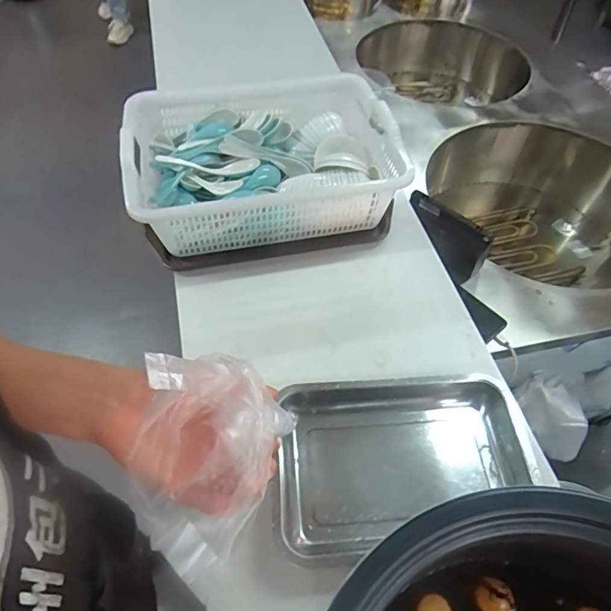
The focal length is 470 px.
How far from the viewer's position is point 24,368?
14.30 inches

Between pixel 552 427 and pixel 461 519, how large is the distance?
87.3 centimetres

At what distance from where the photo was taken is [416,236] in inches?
32.79

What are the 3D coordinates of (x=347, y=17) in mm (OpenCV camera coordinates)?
(146, -988, 1607)

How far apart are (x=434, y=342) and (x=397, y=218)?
27.4cm

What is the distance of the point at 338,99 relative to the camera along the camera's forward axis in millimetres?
900

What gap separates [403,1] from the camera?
1.676 m

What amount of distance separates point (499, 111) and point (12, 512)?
55.11 inches

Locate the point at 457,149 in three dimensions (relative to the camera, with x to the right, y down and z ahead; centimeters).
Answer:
(42.9, -44.1, 132.2)

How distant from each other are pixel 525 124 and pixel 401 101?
1.162 ft

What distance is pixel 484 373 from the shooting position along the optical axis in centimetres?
63.5

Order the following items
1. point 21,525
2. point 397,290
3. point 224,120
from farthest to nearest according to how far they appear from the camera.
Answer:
point 224,120 > point 397,290 > point 21,525

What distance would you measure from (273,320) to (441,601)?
17.38 inches

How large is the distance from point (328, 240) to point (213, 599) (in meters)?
0.550

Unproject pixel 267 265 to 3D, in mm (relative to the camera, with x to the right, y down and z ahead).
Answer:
(-63, -67, 789)

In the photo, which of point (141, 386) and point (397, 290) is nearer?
point (141, 386)

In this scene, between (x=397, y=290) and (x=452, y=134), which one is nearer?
(x=397, y=290)

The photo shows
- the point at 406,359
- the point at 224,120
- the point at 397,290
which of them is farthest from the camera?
the point at 224,120

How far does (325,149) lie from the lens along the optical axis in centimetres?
84.8

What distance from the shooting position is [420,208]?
920 millimetres

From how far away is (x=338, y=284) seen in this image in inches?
30.00

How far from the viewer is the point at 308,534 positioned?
1.761 ft
